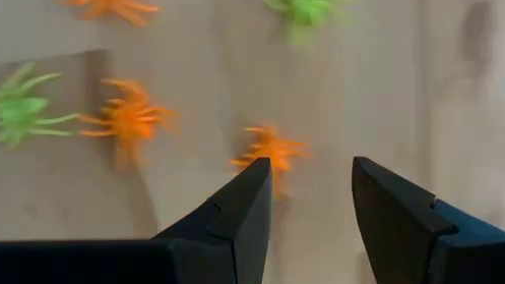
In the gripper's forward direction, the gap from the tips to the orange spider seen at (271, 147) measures three centimetres.
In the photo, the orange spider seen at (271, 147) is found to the left of the gripper.
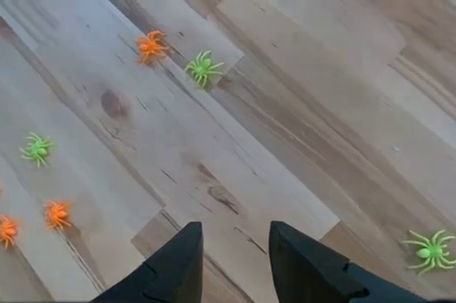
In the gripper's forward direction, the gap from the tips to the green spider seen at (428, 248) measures nine centimetres.
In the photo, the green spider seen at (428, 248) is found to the right of the gripper.
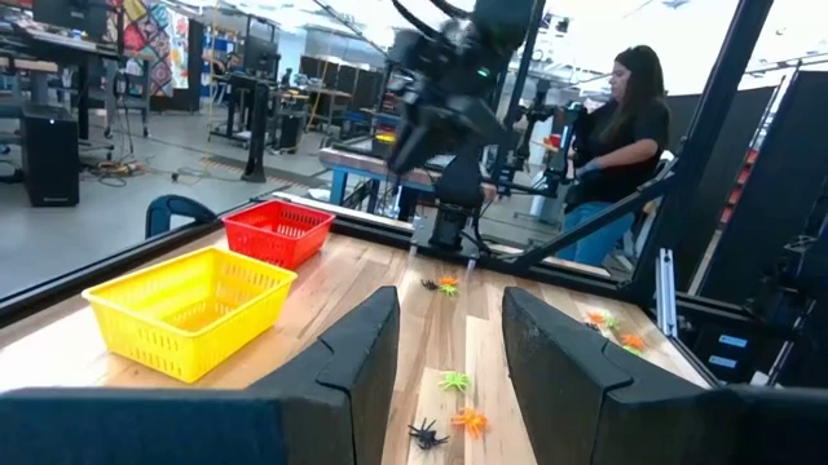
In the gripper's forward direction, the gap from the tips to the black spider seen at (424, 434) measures seventeen centimetres.
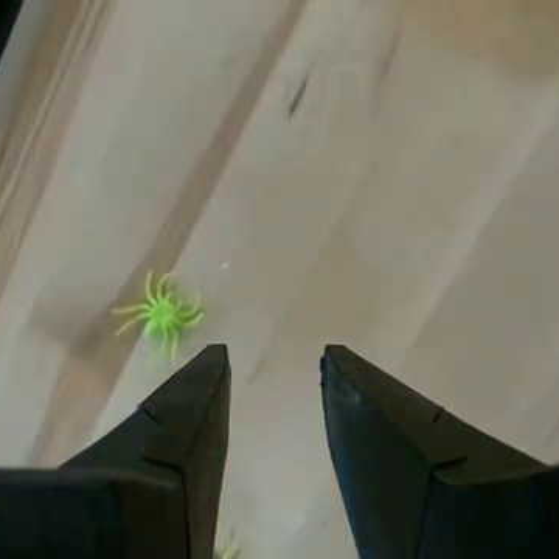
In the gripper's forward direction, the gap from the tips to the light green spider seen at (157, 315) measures eight centimetres.
